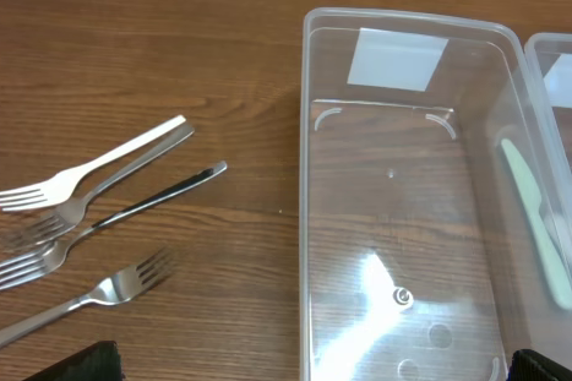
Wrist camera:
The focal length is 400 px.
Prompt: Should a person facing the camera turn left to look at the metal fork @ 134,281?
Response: no

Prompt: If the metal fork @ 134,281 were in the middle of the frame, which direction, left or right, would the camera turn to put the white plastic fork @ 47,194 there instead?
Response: left

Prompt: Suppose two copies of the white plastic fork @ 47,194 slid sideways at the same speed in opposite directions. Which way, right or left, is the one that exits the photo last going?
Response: right

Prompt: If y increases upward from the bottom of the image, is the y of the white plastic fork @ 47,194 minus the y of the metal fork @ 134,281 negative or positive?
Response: positive

